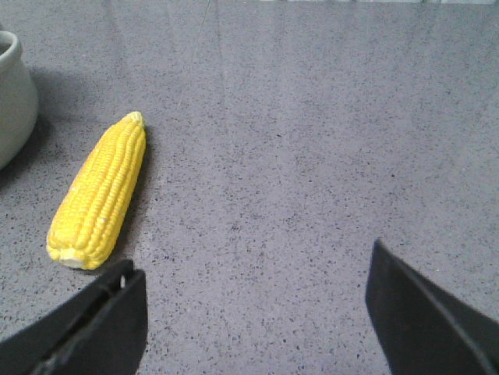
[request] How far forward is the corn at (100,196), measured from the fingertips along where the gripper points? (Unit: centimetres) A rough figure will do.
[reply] 19 cm
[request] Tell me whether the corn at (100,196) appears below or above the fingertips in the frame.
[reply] above
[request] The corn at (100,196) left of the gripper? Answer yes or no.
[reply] yes
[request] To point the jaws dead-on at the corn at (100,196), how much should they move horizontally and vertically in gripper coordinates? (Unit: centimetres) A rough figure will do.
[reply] left 12 cm / down 5 cm
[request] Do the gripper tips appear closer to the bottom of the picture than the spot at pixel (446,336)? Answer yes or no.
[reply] no
